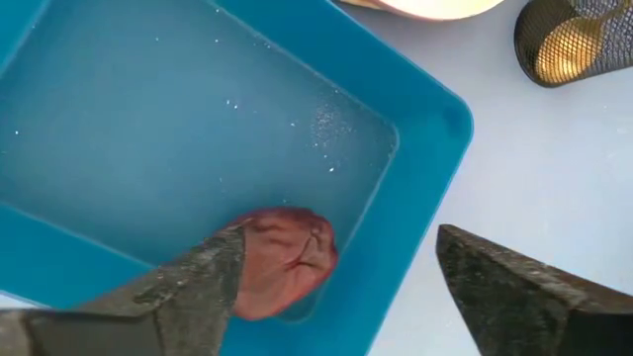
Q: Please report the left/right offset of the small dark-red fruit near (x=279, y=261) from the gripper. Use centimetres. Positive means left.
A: 3
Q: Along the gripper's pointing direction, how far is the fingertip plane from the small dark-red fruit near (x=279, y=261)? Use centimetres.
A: 5
